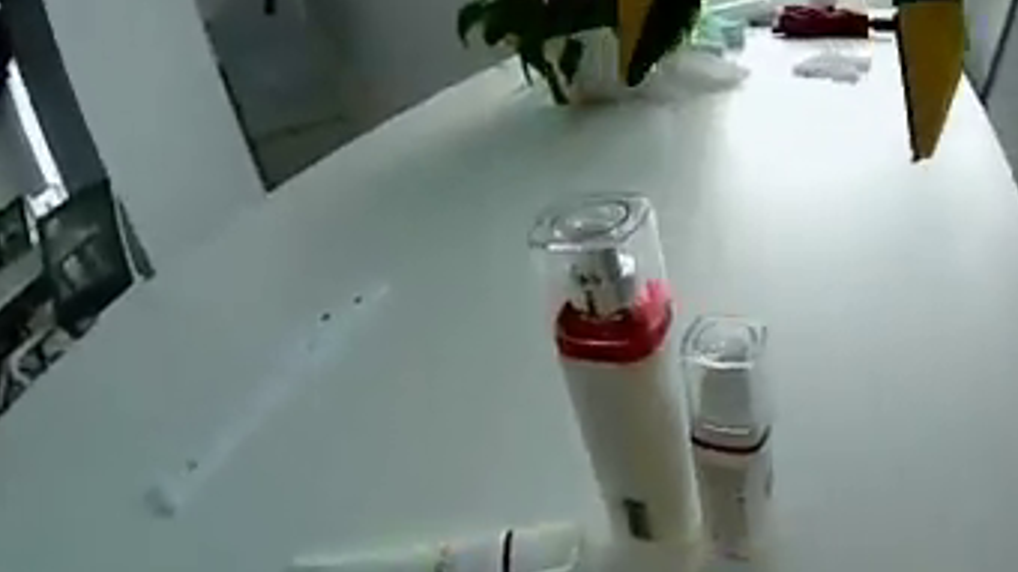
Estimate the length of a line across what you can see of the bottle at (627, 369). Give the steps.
True size ~ 3.8 cm
Endpoints: (568, 383), (667, 361)
Size in pixels = sqrt((667 - 568)**2 + (383 - 361)**2) = 101 px
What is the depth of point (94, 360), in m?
0.665
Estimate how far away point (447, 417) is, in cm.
41.1
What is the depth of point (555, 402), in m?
0.400
